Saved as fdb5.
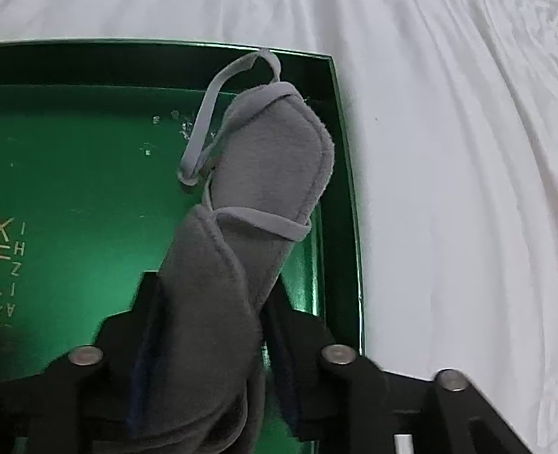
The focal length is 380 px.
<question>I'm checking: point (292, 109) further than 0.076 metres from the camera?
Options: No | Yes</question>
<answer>Yes</answer>
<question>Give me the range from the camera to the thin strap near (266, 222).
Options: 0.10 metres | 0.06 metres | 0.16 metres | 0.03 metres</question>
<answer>0.10 metres</answer>
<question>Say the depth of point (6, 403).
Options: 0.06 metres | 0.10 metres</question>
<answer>0.06 metres</answer>
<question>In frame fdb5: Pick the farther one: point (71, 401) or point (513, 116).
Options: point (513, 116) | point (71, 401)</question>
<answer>point (513, 116)</answer>
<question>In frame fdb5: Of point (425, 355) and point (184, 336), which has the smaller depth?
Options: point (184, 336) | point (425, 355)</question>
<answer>point (184, 336)</answer>
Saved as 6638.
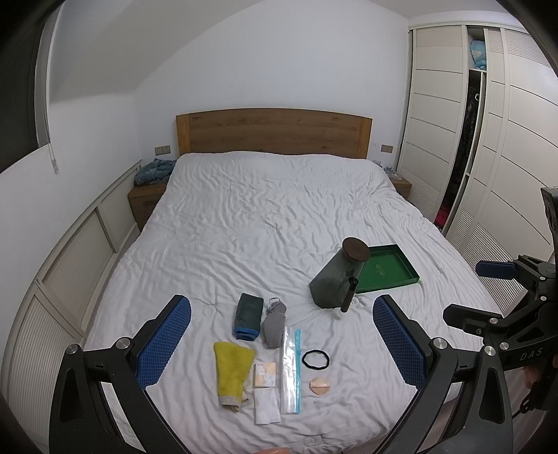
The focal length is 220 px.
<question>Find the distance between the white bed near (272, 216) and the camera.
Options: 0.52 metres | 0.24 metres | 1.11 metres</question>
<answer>1.11 metres</answer>
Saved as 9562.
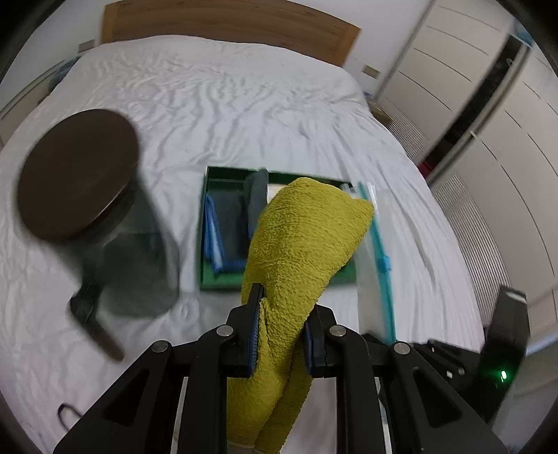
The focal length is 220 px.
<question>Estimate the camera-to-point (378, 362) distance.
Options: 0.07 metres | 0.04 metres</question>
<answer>0.07 metres</answer>
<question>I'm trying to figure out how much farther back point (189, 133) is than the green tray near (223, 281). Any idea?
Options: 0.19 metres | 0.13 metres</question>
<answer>0.13 metres</answer>
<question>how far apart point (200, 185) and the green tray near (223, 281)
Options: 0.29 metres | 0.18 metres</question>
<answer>0.18 metres</answer>
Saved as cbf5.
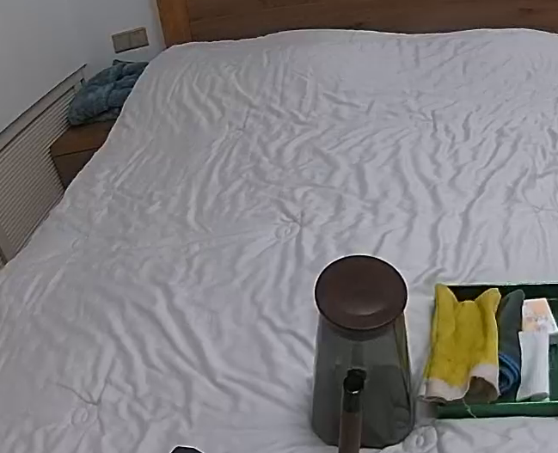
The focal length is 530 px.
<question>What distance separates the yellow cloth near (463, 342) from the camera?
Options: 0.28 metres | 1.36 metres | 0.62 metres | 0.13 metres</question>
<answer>0.62 metres</answer>
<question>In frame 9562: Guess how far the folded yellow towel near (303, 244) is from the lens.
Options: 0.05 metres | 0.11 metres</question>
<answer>0.11 metres</answer>
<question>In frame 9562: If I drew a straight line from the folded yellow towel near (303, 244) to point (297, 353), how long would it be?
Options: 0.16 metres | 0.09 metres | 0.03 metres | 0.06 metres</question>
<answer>0.06 metres</answer>
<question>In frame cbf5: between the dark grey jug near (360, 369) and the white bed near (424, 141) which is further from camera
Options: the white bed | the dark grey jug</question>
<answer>the white bed</answer>
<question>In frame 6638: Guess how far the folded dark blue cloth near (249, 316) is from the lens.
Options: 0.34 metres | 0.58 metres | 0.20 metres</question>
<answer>0.58 metres</answer>
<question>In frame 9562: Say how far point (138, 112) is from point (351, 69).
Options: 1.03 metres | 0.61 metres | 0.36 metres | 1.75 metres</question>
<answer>1.75 metres</answer>
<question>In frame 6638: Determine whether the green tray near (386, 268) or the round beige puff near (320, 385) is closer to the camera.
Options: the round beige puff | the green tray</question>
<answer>the round beige puff</answer>
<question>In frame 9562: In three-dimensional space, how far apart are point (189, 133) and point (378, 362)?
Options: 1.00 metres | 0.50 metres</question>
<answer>0.50 metres</answer>
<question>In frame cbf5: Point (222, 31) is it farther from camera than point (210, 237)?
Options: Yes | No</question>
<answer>Yes</answer>
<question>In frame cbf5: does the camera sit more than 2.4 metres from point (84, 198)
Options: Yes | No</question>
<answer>No</answer>
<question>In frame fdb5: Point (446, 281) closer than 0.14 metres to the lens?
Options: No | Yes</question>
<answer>No</answer>
